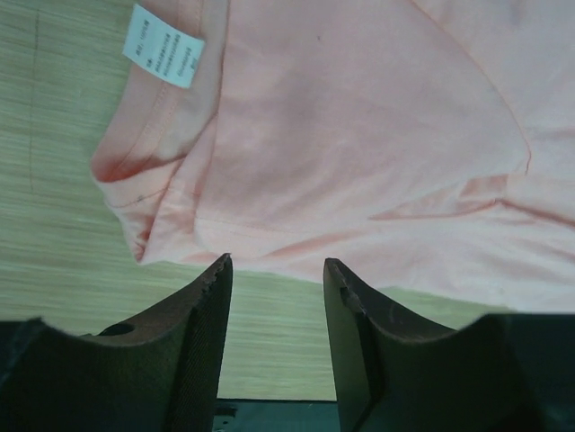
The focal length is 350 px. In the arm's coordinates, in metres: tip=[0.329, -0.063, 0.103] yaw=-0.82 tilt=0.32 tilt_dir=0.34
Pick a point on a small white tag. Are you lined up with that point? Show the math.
Small white tag: pixel (168, 53)
Where the gripper would land: (263, 171)
Error right in the image ≈ -0.043 m
Error up in the image ≈ 0.071 m
Image right, in the arm's axes = (cos(yaw), sin(yaw)) = (cos(-0.82), sin(-0.82)) = (0.682, -0.731)
Image up, in the arm's axes = (-sin(yaw), cos(yaw)) = (0.731, 0.682)
Move = error right * image right + error up * image up = -0.043 * (0.682, -0.731) + 0.071 * (0.731, 0.682) = (0.023, 0.080) m
Target = tip + move = (0.329, -0.063) + (0.023, 0.080) = (0.352, 0.017) m
Length of the move = sqrt(0.023^2 + 0.080^2) = 0.083 m
Lined up (within 0.02 m)? 0.083 >= 0.02, so no
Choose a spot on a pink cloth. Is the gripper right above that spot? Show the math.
Pink cloth: pixel (392, 139)
Where the gripper would land: (263, 171)
Error right in the image ≈ 0.081 m
Error up in the image ≈ 0.018 m
Image right, in the arm's axes = (cos(yaw), sin(yaw)) = (cos(-0.82), sin(-0.82)) = (0.682, -0.731)
Image up, in the arm's axes = (-sin(yaw), cos(yaw)) = (0.731, 0.682)
Move = error right * image right + error up * image up = 0.081 * (0.682, -0.731) + 0.018 * (0.731, 0.682) = (0.068, -0.047) m
Target = tip + move = (0.329, -0.063) + (0.068, -0.047) = (0.397, -0.110) m
Length of the move = sqrt(0.068^2 + (-0.047)^2) = 0.083 m
Lined up (within 0.02 m)? 0.083 >= 0.02, so no
